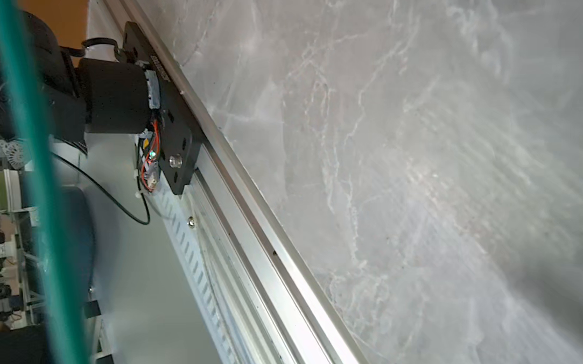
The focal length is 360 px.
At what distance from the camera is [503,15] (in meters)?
0.124

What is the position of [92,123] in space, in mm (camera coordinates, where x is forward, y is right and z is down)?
(315, -172, -47)

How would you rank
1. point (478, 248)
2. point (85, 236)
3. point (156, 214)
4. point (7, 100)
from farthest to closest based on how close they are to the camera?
point (85, 236) > point (156, 214) > point (7, 100) > point (478, 248)

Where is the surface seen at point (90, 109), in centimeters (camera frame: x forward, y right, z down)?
(30.9, -17.0, -5.7)

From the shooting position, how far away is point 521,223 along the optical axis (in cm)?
12.3

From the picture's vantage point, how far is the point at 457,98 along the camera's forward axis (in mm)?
137

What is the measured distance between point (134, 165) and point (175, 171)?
5.43 inches

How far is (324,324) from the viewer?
7.93 inches

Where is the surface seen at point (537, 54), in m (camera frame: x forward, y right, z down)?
(0.117, 0.078, -0.038)

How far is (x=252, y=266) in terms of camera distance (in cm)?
25.6

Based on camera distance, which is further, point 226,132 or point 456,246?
point 226,132

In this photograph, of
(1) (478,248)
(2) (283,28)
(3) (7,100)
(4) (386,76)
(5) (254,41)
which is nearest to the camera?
(1) (478,248)

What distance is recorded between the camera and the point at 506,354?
0.127m

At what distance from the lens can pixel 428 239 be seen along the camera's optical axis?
14.9 centimetres

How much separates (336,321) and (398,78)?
120mm

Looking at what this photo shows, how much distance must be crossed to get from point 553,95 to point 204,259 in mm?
264

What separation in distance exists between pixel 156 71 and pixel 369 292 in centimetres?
27.9

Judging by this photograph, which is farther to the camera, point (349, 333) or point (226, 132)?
point (226, 132)

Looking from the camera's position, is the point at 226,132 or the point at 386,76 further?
the point at 226,132

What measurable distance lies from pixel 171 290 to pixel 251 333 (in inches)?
5.93

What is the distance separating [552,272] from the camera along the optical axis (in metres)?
0.116

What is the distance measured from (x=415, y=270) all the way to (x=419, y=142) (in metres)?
0.051

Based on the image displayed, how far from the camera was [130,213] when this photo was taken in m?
0.461
